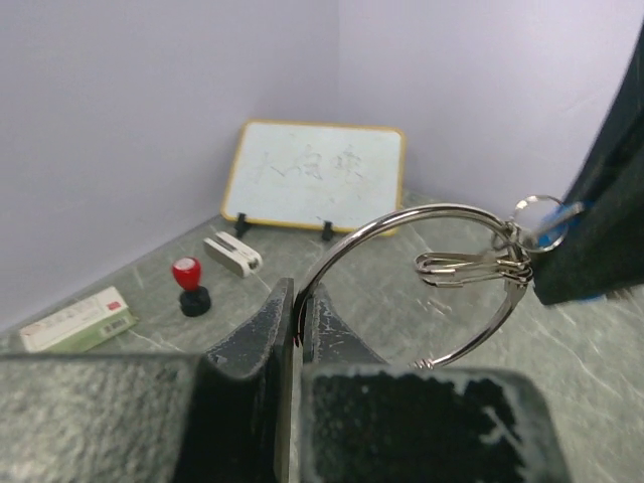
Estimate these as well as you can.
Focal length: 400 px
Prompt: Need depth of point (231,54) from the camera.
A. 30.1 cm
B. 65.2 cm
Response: B.

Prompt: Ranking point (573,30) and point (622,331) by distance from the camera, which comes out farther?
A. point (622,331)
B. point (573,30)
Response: B.

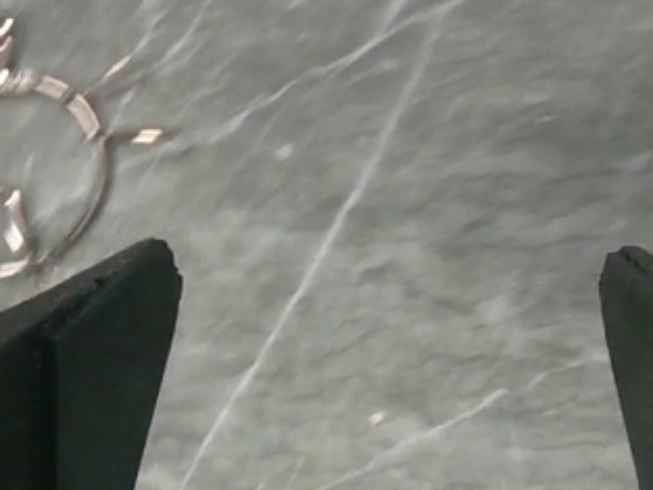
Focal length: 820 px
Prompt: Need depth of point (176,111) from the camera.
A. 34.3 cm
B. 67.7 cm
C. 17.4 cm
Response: A.

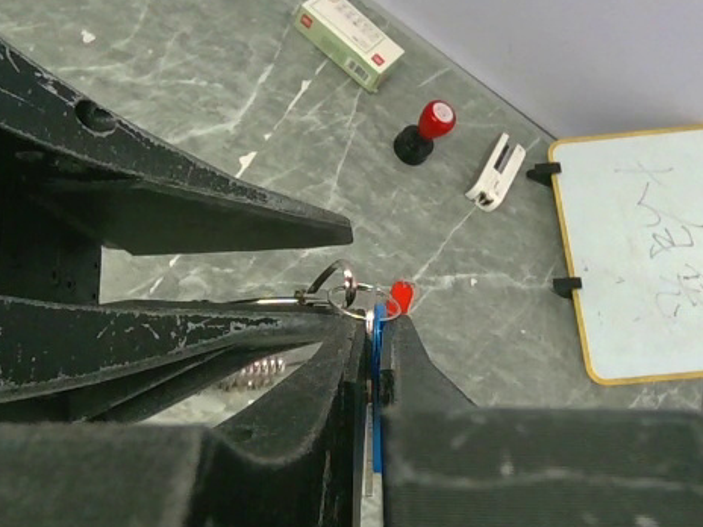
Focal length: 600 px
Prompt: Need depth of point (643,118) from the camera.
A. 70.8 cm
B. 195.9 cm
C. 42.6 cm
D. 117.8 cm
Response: A.

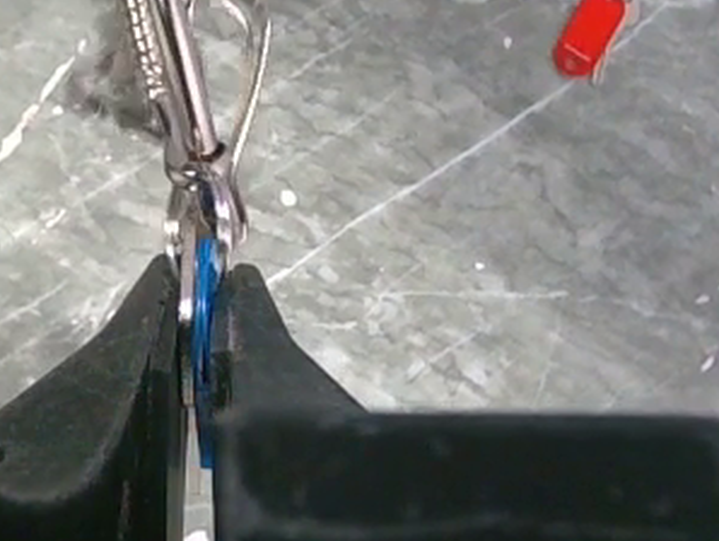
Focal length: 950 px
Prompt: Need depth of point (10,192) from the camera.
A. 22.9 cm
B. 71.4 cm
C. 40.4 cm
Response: C.

